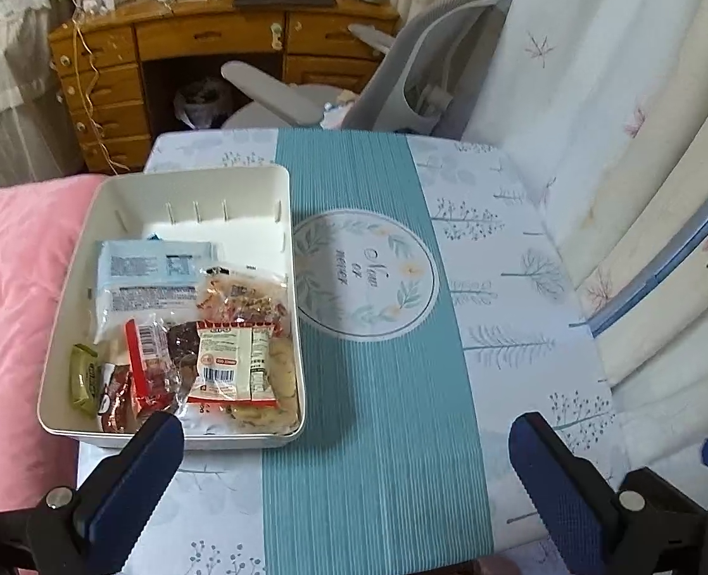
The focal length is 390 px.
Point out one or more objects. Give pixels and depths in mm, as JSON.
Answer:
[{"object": "red-and-white packet", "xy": [234, 361], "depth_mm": 292}, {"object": "teal runner", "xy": [377, 383], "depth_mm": 395}, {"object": "white bin", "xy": [192, 189], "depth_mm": 436}, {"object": "grey chair", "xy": [408, 65], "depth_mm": 561}, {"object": "wooden desk", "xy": [218, 34], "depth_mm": 951}]

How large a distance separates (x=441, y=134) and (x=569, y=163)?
371mm

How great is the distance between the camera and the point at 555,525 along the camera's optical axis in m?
0.077

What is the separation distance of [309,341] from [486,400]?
205 millimetres

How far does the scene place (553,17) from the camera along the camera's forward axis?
44.2 centimetres

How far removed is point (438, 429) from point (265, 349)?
198 mm

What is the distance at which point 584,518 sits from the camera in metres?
0.066

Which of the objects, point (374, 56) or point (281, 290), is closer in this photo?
point (281, 290)

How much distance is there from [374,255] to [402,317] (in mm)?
92

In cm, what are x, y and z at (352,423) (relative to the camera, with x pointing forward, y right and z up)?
(36.6, -0.1, -13.3)

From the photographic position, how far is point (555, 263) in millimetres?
542

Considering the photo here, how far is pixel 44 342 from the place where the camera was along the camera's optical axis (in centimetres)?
47.7

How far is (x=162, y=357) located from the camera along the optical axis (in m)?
0.309

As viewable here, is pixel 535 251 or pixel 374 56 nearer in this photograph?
pixel 535 251

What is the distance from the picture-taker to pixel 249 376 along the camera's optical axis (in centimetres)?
28.5

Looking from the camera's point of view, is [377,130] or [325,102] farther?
[325,102]

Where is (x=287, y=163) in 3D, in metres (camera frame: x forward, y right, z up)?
(0.567, -0.100, 0.189)

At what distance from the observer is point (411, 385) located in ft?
1.308
